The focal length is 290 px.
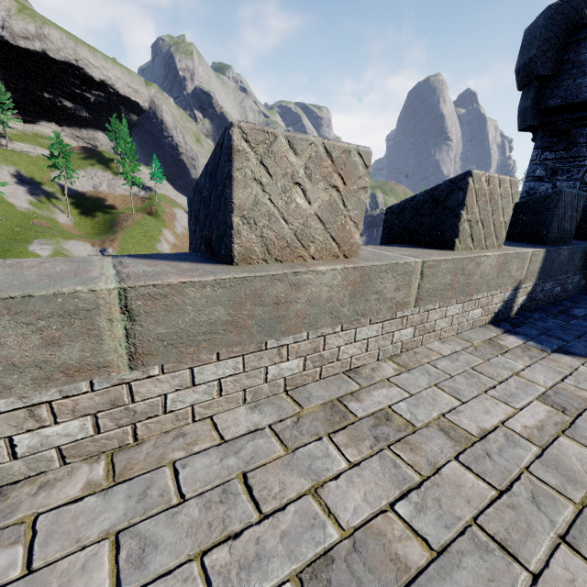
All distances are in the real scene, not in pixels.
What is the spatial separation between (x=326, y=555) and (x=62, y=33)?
8550cm

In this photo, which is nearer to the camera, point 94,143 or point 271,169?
point 271,169

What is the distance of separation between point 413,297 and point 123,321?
2657 mm

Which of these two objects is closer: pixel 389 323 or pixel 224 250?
pixel 224 250

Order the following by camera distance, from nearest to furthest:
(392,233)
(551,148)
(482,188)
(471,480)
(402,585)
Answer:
(402,585), (471,480), (482,188), (392,233), (551,148)

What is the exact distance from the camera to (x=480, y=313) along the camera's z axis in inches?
161

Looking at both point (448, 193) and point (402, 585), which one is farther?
point (448, 193)

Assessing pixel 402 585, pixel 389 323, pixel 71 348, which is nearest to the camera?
pixel 402 585

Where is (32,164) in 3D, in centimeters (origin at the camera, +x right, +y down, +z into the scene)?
(-4840, -2390, 5444)

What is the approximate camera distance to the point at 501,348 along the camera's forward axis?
361cm

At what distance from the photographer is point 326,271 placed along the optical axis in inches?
92.5

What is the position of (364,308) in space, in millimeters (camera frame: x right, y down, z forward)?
(661, 141, 2730)

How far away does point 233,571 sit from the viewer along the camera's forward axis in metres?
1.27

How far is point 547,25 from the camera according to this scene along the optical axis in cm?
886

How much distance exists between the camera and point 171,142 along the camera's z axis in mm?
73875

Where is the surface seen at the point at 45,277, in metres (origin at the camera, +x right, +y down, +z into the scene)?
(-1.40, -0.09, 1.66)

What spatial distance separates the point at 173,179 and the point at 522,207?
84.8m

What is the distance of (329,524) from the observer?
1479 mm

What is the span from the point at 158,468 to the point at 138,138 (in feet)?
310

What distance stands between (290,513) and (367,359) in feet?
5.65

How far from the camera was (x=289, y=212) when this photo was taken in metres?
2.33

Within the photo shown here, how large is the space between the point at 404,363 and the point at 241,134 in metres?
2.60

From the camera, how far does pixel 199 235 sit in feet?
9.15
